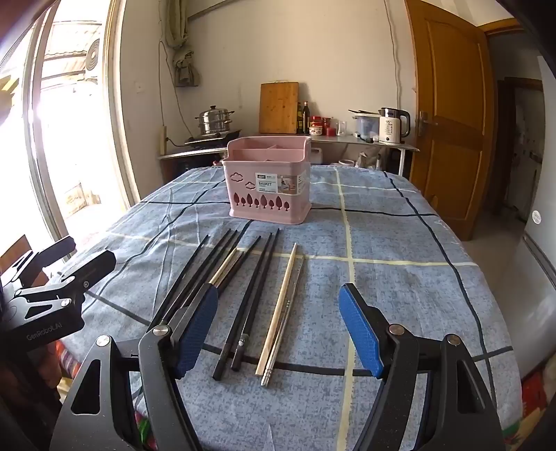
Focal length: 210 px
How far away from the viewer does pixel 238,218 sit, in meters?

~0.404 meters

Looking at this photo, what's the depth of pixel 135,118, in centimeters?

~108.6 centimeters

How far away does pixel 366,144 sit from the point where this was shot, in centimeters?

~112.7 centimeters

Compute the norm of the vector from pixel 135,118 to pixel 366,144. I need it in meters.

~1.545 meters

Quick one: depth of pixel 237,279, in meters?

~0.259 meters

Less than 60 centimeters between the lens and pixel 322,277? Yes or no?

yes

